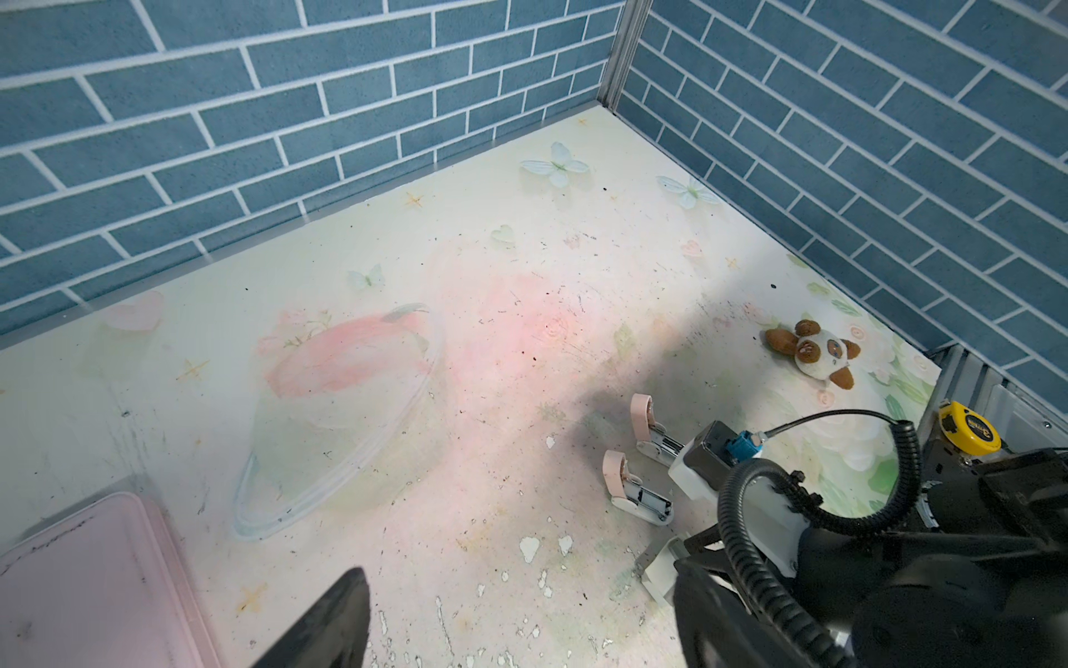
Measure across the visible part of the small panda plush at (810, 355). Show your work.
Actual size ≈ 5.8 cm
Endpoints: (802, 371), (824, 331)
Size in pixels = √((824 − 802)² + (371 − 331)²) = 46 px
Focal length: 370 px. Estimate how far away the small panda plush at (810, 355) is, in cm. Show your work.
Distance = focal length × actual size ÷ size in pixels = 370 × 5.8 ÷ 46 = 46.7 cm
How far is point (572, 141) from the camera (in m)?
0.667
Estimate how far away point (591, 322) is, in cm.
48.7
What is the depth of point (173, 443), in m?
0.346
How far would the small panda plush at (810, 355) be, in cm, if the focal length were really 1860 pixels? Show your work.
Distance = focal length × actual size ÷ size in pixels = 1860 × 5.8 ÷ 46 = 234.5 cm
